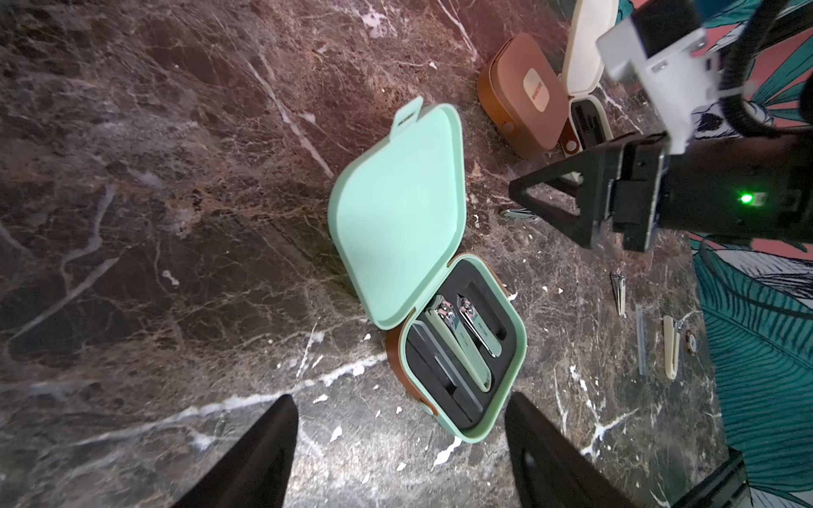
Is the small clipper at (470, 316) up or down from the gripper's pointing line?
down
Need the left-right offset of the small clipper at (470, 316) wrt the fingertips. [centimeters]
5.6 cm right
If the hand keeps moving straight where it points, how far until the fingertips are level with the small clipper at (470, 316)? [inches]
4.6 in
